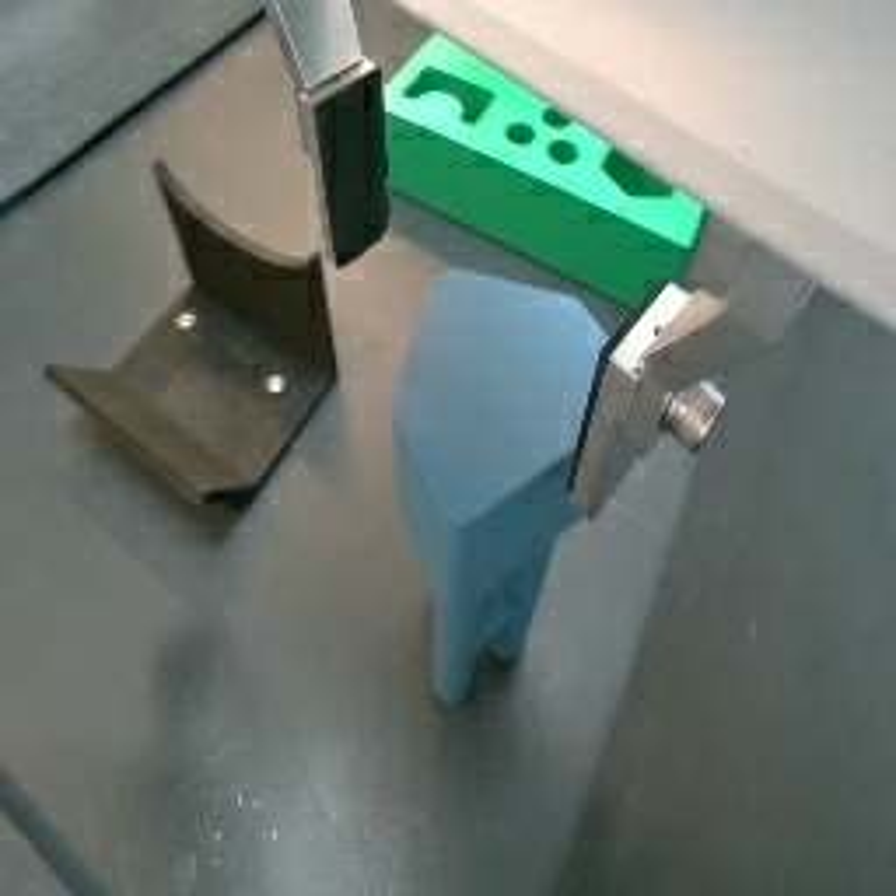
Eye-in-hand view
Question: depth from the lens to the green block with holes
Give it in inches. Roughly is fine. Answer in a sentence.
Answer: It's 15 inches away.

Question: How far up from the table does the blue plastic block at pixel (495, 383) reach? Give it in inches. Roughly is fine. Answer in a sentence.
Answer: It's 6 inches tall.

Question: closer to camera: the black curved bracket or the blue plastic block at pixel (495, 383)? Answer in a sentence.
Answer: It's the blue plastic block.

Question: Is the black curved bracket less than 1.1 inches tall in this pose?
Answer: No

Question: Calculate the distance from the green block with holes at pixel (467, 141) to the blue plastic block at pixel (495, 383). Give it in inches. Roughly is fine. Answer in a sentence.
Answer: That's roughly 10 inches.

